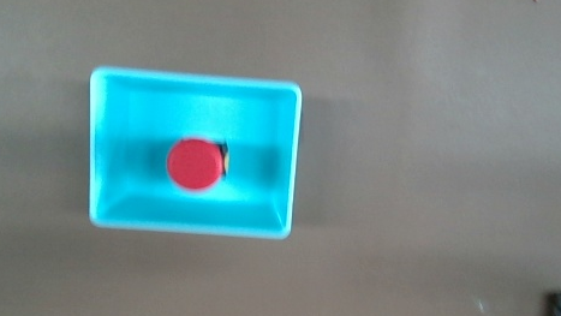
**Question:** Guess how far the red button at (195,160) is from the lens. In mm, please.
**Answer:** about 316 mm

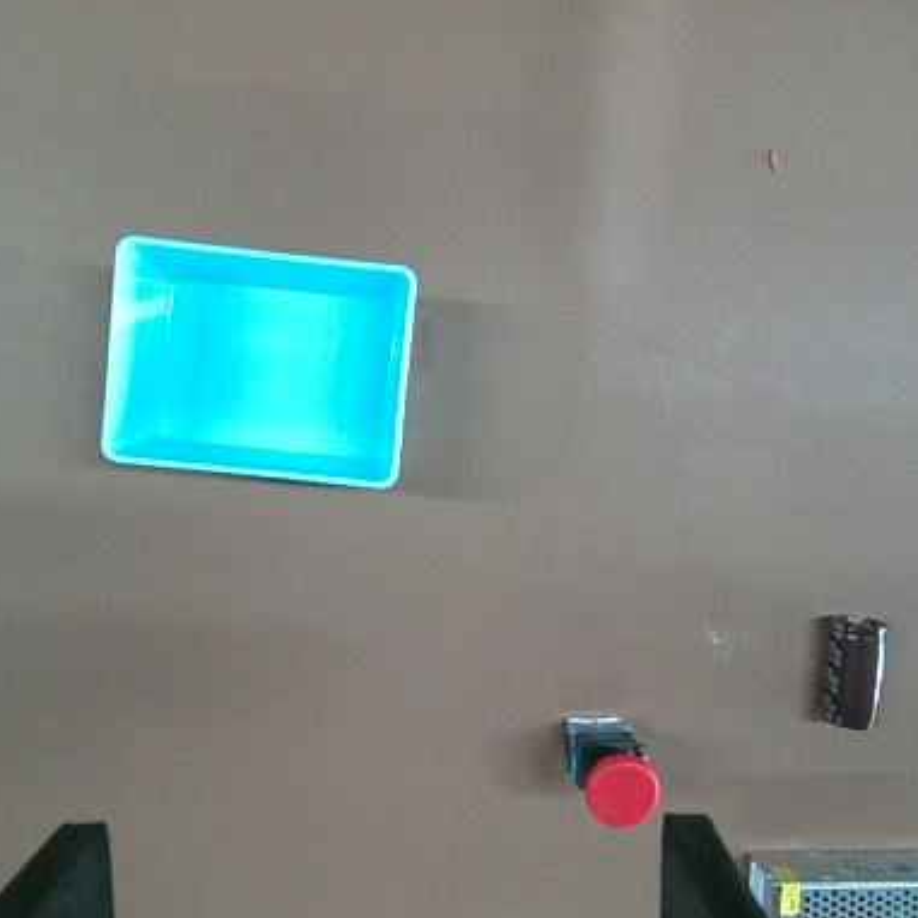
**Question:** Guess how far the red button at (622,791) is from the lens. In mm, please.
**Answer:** about 473 mm

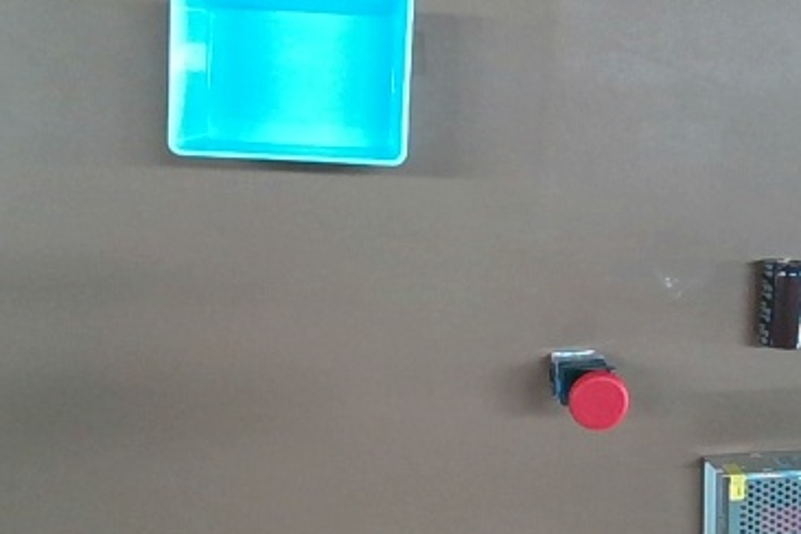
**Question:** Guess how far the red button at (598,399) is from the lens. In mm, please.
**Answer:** about 535 mm

